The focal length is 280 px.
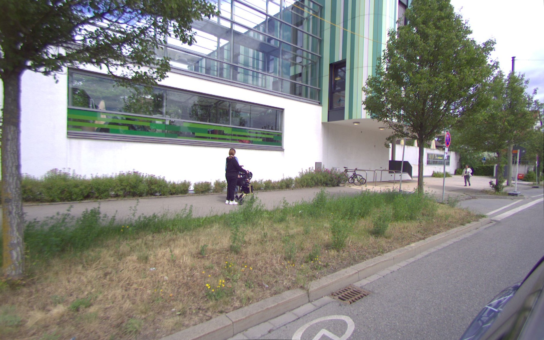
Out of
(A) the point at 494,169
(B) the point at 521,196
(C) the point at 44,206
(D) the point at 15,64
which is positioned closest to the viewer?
(D) the point at 15,64

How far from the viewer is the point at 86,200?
7922 mm

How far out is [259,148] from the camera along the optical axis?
13.7 metres

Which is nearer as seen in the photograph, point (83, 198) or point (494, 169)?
point (83, 198)

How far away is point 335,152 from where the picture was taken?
17509mm

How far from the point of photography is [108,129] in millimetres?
9795

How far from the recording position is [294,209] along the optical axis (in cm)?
724

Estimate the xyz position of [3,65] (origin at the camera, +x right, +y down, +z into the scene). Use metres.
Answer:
(-2.50, -0.93, 2.66)

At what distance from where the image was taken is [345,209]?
6924mm

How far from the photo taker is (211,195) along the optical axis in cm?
1005

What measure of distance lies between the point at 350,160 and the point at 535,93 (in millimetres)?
10283

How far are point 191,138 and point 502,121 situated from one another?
1581 centimetres

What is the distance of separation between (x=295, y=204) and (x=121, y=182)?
17.8 ft

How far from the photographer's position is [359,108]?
14838 millimetres

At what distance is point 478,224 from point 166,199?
28.5ft

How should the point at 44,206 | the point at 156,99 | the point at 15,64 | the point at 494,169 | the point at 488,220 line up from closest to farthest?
the point at 15,64 → the point at 44,206 → the point at 488,220 → the point at 156,99 → the point at 494,169

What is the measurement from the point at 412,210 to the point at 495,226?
83.4 inches

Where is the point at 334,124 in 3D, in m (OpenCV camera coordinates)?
(4.06, -2.53, 17.34)

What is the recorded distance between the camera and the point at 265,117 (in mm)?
15610

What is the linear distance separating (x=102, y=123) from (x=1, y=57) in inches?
288

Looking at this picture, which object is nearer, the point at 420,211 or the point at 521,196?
the point at 420,211

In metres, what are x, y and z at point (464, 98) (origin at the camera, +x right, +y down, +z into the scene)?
(6.04, -2.01, 8.64)

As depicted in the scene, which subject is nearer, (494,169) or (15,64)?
(15,64)
